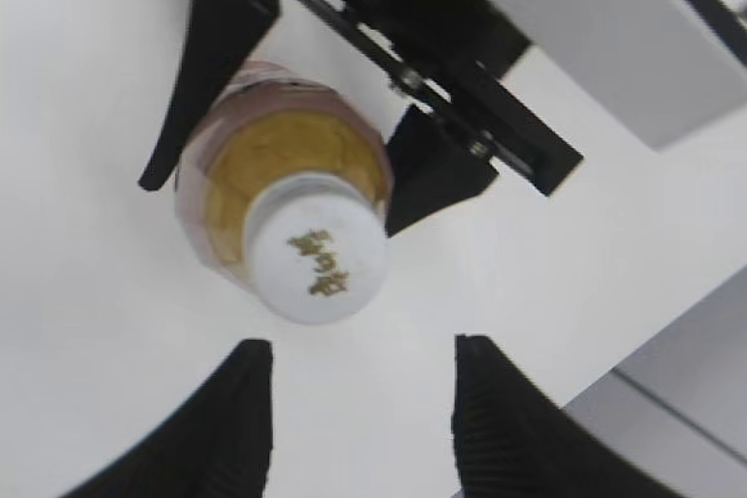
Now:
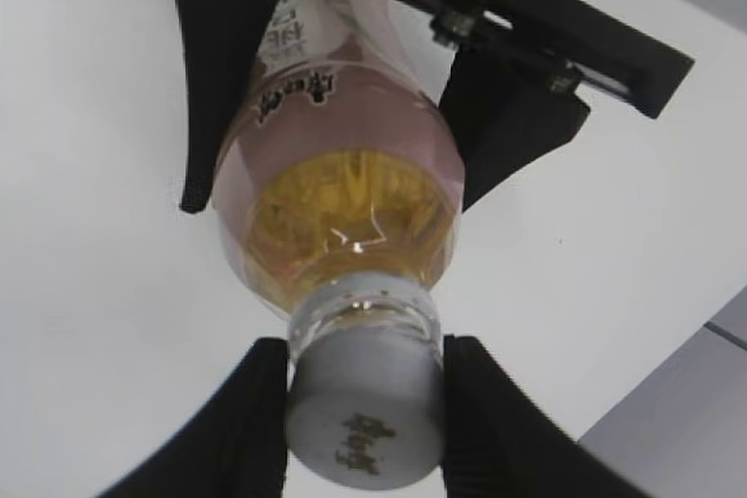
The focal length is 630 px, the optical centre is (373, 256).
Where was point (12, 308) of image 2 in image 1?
out of view
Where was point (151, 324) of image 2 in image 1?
[117, 319]
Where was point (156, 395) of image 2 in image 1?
[108, 385]
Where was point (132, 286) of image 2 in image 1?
[107, 281]
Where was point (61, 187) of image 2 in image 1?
[63, 184]
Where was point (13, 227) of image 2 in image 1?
[13, 212]
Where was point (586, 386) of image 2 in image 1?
hidden
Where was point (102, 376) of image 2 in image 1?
[62, 359]
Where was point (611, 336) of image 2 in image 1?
hidden
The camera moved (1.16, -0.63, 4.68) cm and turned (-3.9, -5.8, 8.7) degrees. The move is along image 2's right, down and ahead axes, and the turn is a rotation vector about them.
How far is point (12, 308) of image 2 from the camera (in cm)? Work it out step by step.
In image 1: out of view, so can't triangulate
Depth ≈ 29.3 cm
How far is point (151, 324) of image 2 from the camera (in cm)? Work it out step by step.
In image 1: (117, 319)
Lens distortion: small
With the camera's turn undone = (117, 319) rotated by (3.9, 5.8, -8.7) degrees = (198, 306)
Parallax in x = 198 − 151 = 47 px
Pixels from centre = 198 − 373 = -175 px
Depth = (focal length × move right − pixels from centre × move ahead) / parallax = (630 × 1.16 − (-175) × 4.68) / 47 = (730.8 − (-819)) / 47 = 1549.8 / 47 = 33.0 cm
